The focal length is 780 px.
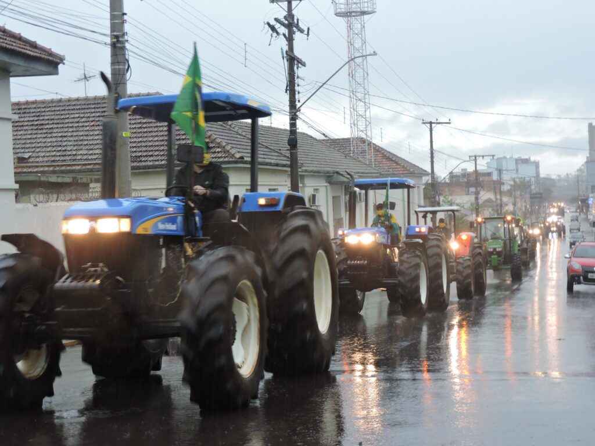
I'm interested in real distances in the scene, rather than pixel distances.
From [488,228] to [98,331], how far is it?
27441 mm

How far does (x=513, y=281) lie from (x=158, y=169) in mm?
12055

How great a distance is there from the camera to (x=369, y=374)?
8484 mm

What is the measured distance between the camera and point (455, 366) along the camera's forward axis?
8.96 meters

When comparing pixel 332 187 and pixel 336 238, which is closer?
pixel 336 238

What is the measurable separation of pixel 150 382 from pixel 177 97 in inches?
116

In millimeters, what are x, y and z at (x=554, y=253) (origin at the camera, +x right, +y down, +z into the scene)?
(16281, 1936, 49812)

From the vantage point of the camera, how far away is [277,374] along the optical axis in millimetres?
8031

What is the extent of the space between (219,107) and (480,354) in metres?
4.60

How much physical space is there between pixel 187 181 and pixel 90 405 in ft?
7.34

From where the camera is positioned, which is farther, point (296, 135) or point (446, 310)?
point (296, 135)

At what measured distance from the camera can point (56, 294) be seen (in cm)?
621

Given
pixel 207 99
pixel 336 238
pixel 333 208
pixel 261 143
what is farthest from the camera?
pixel 333 208

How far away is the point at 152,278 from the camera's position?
666 cm

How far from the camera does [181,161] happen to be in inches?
259

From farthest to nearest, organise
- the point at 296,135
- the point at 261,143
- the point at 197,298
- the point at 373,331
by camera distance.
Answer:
the point at 261,143 → the point at 296,135 → the point at 373,331 → the point at 197,298

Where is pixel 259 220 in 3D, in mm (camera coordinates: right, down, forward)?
(-398, -21, 8203)

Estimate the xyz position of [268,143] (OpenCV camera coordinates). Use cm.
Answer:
(-118, -319, 3155)

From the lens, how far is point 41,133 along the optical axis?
24828mm

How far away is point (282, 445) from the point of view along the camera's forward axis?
5.63m

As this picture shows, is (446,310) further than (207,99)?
Yes

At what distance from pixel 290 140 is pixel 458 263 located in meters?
5.68

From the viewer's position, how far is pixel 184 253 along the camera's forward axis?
6984 mm
